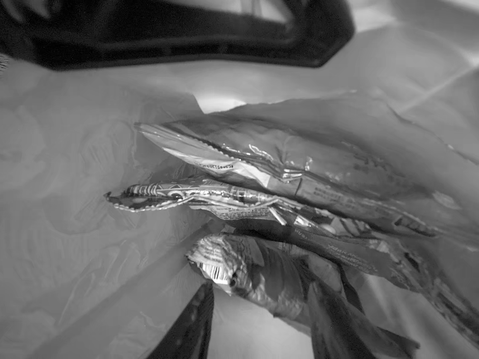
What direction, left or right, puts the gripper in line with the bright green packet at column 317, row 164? right
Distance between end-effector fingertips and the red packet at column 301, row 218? 1.5 inches
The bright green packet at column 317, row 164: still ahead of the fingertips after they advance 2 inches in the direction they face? nope
